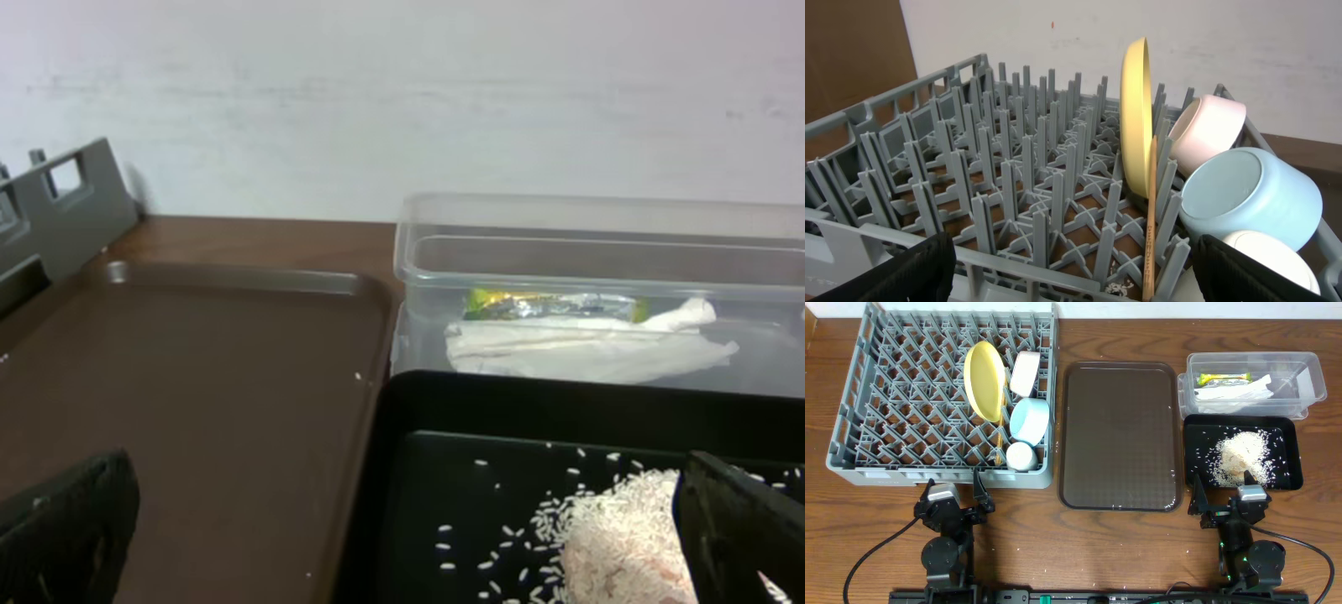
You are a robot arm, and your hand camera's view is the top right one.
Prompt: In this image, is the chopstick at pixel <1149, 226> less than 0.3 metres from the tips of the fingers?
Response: yes

